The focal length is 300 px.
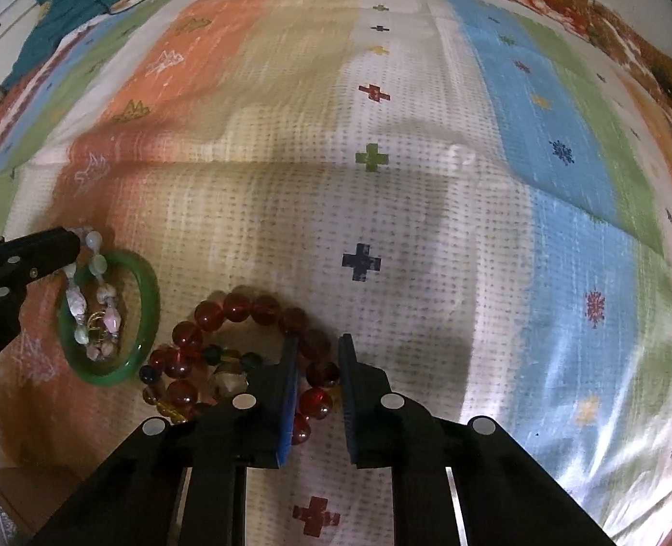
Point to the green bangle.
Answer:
(148, 293)

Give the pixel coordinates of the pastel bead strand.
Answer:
[83, 305]

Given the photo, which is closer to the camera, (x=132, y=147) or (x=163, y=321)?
(x=163, y=321)

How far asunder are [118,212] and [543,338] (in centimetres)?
23.7

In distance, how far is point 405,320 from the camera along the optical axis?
11.8 cm

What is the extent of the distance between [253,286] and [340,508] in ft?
0.34

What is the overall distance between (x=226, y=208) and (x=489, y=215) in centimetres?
12.7

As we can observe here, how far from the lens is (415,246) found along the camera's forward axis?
0.13 metres

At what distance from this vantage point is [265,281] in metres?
0.13

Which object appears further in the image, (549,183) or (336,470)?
(549,183)

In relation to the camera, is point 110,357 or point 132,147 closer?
point 110,357

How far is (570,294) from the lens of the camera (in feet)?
0.40

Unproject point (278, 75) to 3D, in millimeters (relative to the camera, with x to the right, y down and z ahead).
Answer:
(-38, -135, 167)

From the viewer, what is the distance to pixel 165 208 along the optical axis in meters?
0.14

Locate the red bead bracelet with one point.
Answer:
[247,308]

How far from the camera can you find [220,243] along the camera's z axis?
131 millimetres

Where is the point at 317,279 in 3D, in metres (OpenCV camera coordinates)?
(-0.008, 0.003, 0.125)

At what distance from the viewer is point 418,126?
14.9cm

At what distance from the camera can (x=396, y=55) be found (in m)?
0.17

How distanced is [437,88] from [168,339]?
21.7cm
